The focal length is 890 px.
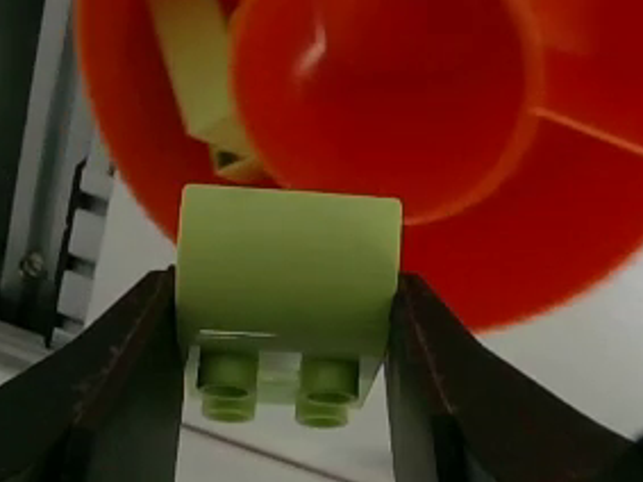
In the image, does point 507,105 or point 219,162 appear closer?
point 507,105

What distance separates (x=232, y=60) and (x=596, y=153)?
0.321 ft

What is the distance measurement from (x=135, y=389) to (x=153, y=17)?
15.1 centimetres

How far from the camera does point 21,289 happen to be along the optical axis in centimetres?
41.2

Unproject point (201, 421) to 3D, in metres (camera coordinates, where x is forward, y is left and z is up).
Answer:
(0.366, 0.049, -0.073)

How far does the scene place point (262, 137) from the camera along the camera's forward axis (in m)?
0.19

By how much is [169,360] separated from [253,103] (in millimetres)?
78

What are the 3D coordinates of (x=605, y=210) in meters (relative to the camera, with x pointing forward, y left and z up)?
(0.214, -0.068, 0.008)

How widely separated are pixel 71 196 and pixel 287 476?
14.2 cm

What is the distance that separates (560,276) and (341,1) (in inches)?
4.11

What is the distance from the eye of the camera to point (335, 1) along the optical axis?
0.853ft

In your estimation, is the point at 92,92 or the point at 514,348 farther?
the point at 514,348

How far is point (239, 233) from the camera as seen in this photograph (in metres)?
0.13

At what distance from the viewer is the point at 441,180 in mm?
189

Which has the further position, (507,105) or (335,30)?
(335,30)

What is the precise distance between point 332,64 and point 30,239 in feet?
0.66

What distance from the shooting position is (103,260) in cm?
34.5

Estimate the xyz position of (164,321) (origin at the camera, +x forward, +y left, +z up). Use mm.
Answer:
(122, 21, -11)

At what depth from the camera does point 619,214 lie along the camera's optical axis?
0.21 m

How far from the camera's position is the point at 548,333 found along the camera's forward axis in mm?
324

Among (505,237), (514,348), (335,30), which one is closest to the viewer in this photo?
(505,237)

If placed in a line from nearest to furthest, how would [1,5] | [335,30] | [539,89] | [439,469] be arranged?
[439,469] → [539,89] → [335,30] → [1,5]

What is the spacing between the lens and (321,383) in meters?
0.14
